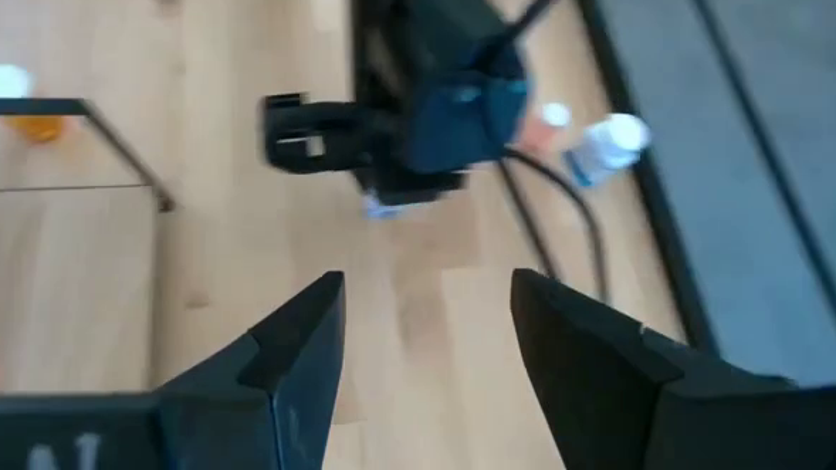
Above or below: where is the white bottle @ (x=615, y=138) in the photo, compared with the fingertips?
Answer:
Above
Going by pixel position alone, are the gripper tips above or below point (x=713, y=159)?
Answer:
Below
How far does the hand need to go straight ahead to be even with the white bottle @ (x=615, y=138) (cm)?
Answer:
33.5 cm
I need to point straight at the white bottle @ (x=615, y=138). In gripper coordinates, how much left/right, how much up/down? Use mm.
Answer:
Right: 199 mm, then down: 31 mm
